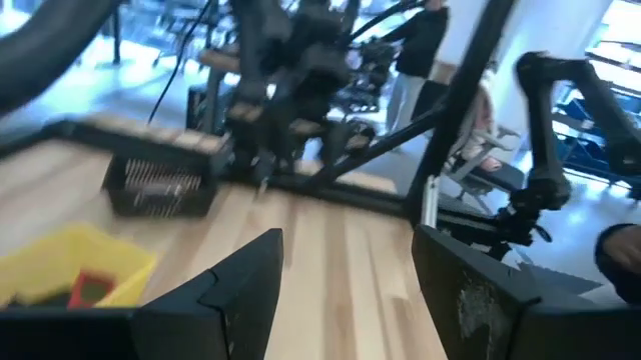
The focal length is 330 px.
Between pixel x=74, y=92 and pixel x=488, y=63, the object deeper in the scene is pixel x=74, y=92.
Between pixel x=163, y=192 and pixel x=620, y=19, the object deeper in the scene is pixel x=620, y=19.
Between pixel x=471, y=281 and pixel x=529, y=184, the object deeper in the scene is pixel x=529, y=184.
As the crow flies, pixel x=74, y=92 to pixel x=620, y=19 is 540 centimeters.
